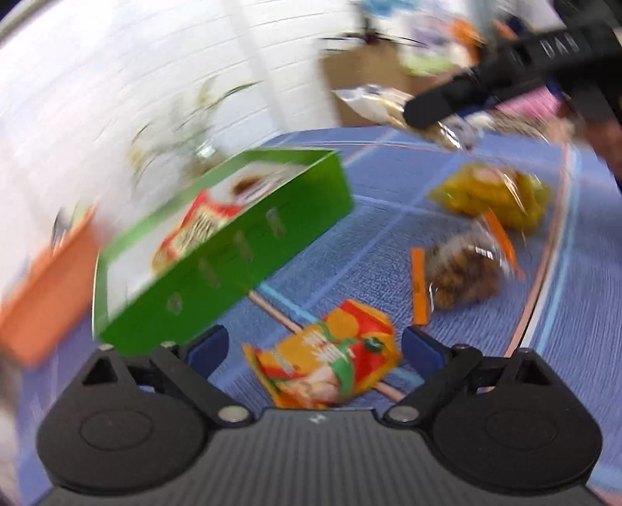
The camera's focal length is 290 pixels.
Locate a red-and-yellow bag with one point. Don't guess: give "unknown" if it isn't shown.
194,234

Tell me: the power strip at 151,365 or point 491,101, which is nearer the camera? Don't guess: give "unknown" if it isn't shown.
unknown

